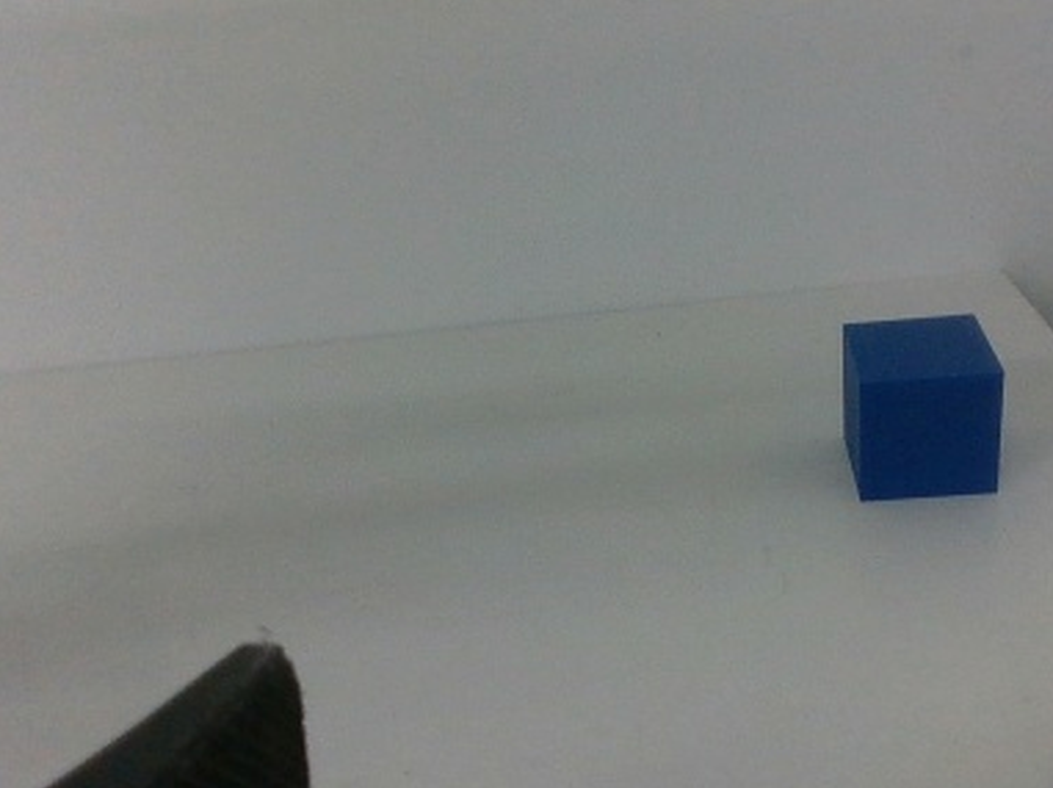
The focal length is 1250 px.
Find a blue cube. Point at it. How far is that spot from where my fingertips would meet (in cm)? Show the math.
Where the fingertips would meet: pixel (675, 749), depth ≈ 11.9 cm
Blue cube: pixel (924, 407), depth ≈ 44.3 cm
Ahead = object depth − fingertip depth = 44.3 − 11.9 = 32.4 cm
Right of the fingertips ≈ 10.8 cm
Down from the fingertips ≈ -3.4 cm
Distance = √(ahead² + right² + down²) = √(32.4² + 10.8² + (-3.4)²) = 34.3 cm
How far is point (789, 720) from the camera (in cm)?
36.9
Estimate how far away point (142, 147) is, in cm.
59.7
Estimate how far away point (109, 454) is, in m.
0.563
